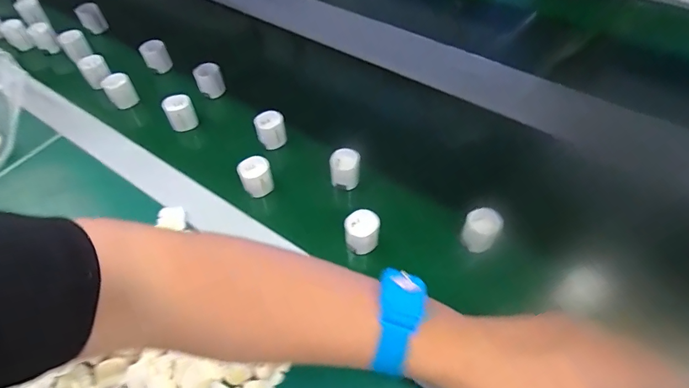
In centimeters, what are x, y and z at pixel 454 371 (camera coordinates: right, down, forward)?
(6.6, 10.5, 24.4)

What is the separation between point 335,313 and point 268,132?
0.275 metres

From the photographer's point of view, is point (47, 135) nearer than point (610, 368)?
No

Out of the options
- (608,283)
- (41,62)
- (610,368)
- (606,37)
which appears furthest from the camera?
(606,37)

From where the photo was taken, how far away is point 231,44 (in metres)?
1.031

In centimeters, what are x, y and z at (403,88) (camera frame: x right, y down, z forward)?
(12.2, -21.7, 84.3)

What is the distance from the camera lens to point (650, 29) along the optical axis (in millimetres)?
788

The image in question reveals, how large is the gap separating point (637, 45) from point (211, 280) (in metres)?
0.946

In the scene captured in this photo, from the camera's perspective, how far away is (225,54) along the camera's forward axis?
1.063m

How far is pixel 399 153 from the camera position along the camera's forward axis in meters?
1.007

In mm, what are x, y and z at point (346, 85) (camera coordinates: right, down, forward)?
(4, -226, 859)

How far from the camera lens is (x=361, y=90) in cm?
85.8

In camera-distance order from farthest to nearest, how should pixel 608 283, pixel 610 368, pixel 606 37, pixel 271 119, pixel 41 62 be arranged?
1. pixel 606 37
2. pixel 41 62
3. pixel 608 283
4. pixel 271 119
5. pixel 610 368

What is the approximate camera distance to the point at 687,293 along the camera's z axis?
0.529 m

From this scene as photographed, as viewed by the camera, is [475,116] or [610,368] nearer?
[610,368]

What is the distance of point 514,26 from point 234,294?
0.875m

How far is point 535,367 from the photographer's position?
230 millimetres

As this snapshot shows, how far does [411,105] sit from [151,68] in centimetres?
51.9

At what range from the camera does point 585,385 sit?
22.1 cm

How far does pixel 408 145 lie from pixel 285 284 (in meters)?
0.779

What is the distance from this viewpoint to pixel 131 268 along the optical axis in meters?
0.230

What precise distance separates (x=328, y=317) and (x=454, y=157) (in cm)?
79.6

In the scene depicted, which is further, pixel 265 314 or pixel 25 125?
pixel 25 125
